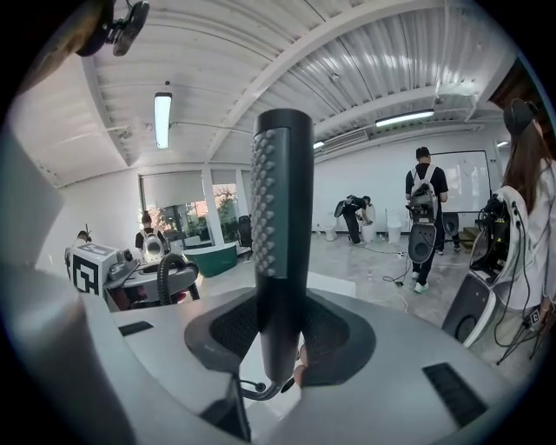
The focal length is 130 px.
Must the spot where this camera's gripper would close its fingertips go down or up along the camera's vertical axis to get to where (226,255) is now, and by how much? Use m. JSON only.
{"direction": "down", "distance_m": 0.669}

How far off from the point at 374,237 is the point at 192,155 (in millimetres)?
5072

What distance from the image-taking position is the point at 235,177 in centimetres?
370.0

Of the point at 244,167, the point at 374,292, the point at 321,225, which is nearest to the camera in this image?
the point at 374,292

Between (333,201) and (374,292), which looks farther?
(333,201)

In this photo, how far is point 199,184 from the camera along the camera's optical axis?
3052mm

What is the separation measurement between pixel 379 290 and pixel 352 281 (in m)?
0.430

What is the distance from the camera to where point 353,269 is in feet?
6.672

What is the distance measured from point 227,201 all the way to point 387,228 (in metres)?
4.303

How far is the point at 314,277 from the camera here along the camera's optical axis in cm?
116.6

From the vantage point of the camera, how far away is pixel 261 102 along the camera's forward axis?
5.257 feet

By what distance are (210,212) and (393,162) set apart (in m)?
4.964

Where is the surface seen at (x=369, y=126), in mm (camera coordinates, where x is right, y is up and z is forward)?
(1877, 2066, 2071)

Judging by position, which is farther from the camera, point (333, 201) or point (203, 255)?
point (333, 201)

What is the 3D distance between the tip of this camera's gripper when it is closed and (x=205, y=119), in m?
2.651

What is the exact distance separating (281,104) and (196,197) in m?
2.873

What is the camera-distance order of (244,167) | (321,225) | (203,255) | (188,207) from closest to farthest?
(203,255)
(188,207)
(244,167)
(321,225)

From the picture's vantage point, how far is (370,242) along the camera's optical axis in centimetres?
290.8

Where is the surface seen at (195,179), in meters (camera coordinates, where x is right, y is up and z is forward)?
(-2.227, 1.162, 2.959)

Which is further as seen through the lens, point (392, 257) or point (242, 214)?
point (242, 214)

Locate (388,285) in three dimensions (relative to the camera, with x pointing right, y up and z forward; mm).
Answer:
(1469, -835, 1388)

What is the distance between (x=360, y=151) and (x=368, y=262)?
2.996 metres

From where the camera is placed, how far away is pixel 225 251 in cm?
277.8

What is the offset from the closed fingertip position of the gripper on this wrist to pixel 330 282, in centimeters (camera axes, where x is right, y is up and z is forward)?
(43.5, -45.3, 92.9)

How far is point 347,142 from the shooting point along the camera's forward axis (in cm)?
279.2

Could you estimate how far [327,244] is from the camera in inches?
138.07

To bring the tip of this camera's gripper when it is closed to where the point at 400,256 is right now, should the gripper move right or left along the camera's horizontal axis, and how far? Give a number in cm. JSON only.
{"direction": "right", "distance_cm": 224.9}
